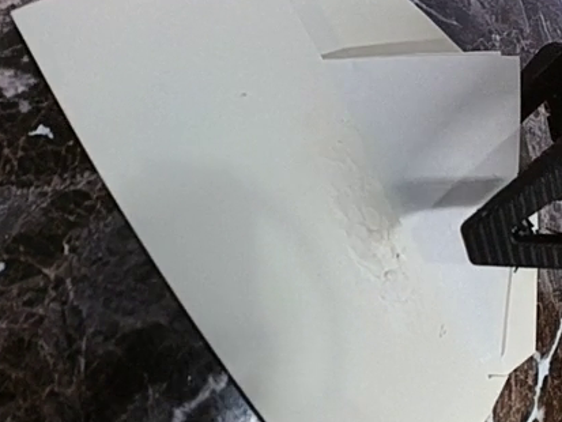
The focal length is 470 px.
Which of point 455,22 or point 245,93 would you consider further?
point 455,22

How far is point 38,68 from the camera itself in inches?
4.22

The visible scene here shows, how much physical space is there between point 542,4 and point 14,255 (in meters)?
0.496

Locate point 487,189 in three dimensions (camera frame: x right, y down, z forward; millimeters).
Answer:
(79, -8, 168)

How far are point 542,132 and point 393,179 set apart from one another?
19.4cm

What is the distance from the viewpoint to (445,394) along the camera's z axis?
0.170 m

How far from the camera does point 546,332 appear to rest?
9.42 inches

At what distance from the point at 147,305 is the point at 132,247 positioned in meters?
0.015

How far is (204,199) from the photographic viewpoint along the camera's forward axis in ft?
0.415

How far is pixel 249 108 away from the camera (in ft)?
0.466

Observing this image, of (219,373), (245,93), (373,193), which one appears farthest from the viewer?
(373,193)

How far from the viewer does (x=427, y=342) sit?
0.168m

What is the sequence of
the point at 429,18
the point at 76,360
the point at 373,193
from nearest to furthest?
the point at 76,360, the point at 373,193, the point at 429,18

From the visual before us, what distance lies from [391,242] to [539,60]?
0.096 meters

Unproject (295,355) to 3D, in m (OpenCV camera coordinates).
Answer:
(0.005, 0.042, 0.132)

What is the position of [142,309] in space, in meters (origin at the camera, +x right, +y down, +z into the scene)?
(-0.035, 0.024, 0.111)

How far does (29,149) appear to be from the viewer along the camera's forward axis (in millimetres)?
102

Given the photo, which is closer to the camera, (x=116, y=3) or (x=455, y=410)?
(x=116, y=3)

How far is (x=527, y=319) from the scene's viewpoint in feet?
0.723

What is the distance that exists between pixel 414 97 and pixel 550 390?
19.5 cm

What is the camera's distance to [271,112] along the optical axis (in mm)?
147

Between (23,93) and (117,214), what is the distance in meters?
0.040

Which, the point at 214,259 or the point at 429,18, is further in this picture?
the point at 429,18
